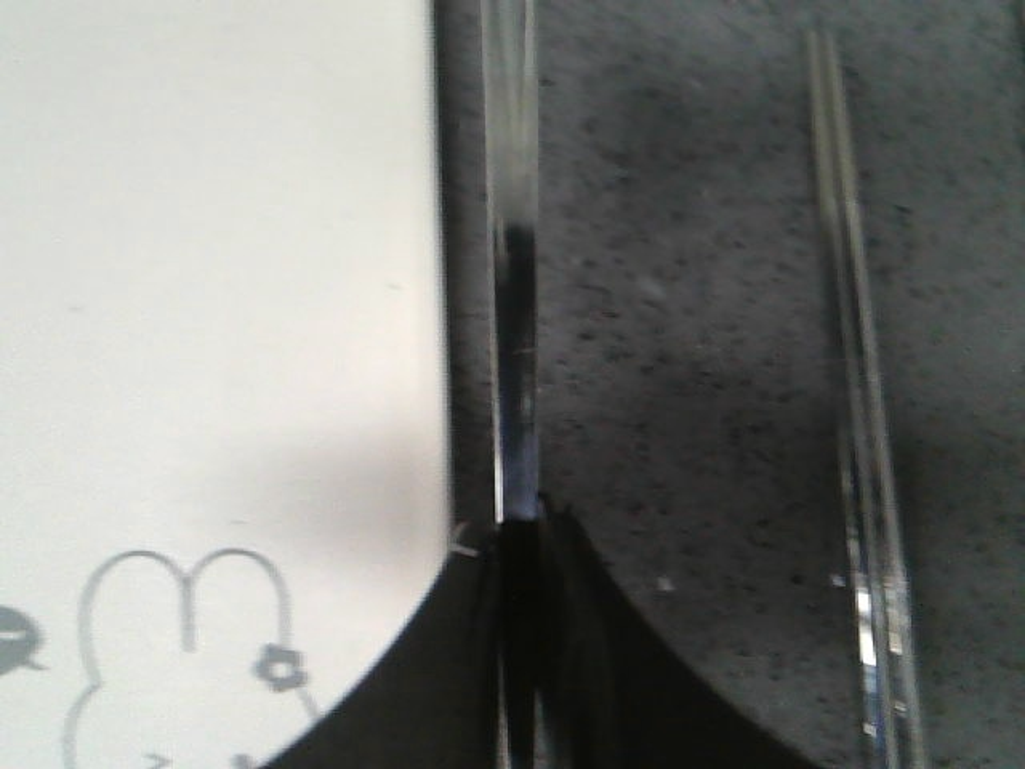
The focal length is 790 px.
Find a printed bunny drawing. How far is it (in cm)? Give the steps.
Pixel: (189, 660)
Edge pixels: (82, 659), (301, 659)
Size in pixels = 301 - 82 = 219 px
True size ~ 5.1 cm
Distance = focal length * true size / size in pixels = 790 * 5.1 / 219 = 18.4 cm
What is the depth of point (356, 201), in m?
0.184
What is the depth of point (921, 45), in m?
0.186
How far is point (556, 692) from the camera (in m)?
0.093
